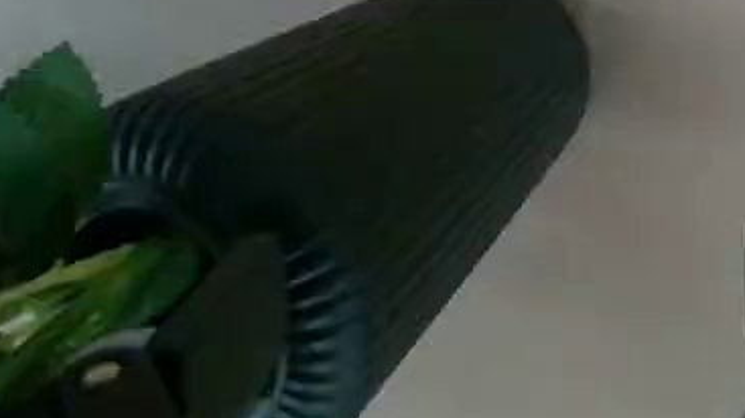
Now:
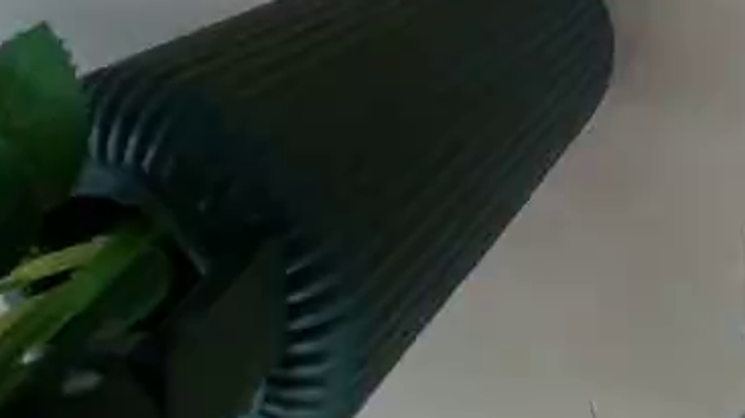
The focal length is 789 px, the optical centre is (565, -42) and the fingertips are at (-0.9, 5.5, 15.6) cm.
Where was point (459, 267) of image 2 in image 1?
[457, 272]
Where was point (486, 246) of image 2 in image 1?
[482, 250]
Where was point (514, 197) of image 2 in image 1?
[508, 206]
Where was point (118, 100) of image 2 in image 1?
[138, 120]
